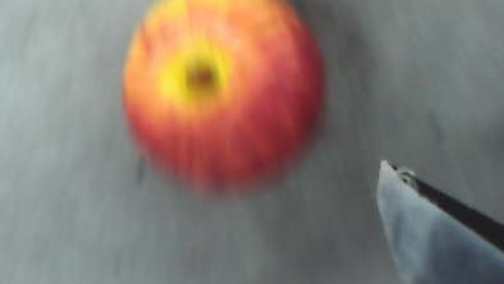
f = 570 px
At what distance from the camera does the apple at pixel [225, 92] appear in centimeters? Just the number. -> 18.0
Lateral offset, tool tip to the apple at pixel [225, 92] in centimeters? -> right: 1.0
